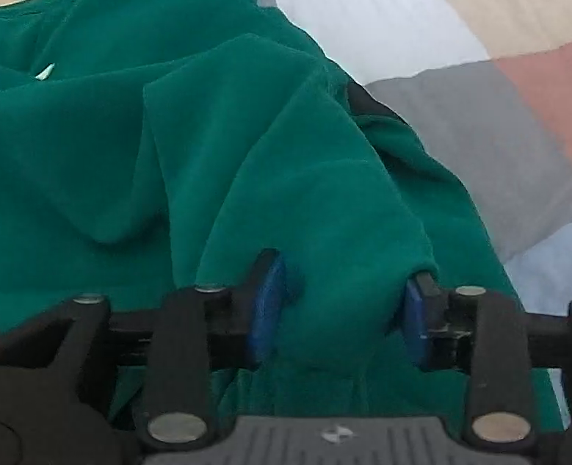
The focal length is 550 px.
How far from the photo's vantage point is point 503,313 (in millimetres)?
96

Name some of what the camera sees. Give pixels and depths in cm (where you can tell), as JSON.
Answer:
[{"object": "checked quilt", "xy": [526, 28], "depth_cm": 46.2}, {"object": "large green garment", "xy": [62, 153]}]

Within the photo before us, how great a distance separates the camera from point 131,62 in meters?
0.32

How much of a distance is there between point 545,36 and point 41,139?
44.5cm

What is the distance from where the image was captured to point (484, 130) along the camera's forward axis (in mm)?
386

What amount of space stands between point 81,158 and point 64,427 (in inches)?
8.08

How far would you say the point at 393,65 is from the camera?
1.392ft

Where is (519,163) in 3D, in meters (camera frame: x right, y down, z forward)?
(0.167, -0.046, 0.367)

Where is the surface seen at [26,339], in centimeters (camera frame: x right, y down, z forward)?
(-4.6, 2.0, 8.9)

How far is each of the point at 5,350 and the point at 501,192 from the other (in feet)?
1.10

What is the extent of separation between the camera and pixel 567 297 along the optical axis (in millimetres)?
308

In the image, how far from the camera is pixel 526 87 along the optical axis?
41.5cm

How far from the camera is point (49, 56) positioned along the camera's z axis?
33.7 centimetres

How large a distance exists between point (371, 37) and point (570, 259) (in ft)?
0.82

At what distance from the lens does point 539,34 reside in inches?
18.03
